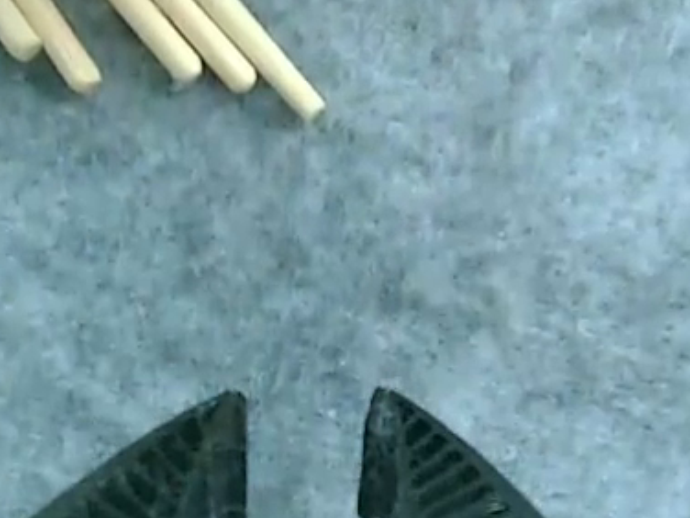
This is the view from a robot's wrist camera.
distance camera pixel (588, 291) Answer: It's 0.143m away.
What's the distance to pixel (327, 76) from the camera position? Answer: Close to 0.146m.
Distance between pixel (274, 504) and pixel (461, 87) please Answer: About 0.078m apart.
Give me the range from the camera to pixel (461, 87). Answer: It's 0.148m away.
Is pixel (689, 226) nearer than 0.3m to the camera or not? Write 1 for yes and 0 for no. Answer: 1
